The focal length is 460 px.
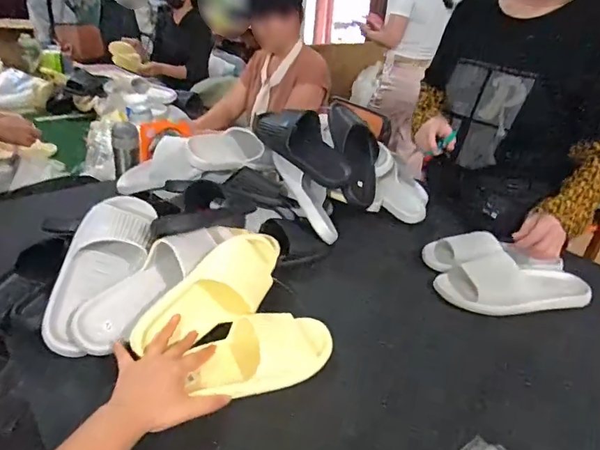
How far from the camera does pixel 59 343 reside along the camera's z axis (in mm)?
598

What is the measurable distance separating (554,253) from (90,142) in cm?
153.4

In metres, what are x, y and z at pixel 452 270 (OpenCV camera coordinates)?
(0.285, 0.085, 0.854)

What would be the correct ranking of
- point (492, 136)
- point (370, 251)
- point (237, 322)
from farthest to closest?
point (492, 136) > point (370, 251) > point (237, 322)

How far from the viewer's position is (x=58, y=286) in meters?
0.642

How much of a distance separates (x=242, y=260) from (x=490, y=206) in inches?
24.94

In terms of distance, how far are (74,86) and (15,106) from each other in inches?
10.18

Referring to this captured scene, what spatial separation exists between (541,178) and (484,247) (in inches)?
11.47

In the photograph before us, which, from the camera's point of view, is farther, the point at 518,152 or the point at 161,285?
the point at 518,152

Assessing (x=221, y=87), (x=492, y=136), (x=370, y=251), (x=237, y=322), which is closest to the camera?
(x=237, y=322)

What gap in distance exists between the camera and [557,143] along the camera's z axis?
101.6cm

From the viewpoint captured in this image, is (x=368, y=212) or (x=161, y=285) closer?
(x=161, y=285)

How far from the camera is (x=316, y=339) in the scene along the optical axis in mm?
643

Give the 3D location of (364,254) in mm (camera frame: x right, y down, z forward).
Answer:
(128, 58, 904)

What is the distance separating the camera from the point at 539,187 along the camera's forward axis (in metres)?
1.013

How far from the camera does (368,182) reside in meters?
0.991

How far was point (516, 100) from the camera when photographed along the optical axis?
3.265ft

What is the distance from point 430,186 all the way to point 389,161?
13.4 centimetres

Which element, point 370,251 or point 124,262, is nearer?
point 124,262

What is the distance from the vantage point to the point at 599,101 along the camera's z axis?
97.0cm

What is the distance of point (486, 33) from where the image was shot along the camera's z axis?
1.068 m

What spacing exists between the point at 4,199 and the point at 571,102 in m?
1.359

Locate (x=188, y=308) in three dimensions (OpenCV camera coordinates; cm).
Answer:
(-15.4, 11.5, 63.4)
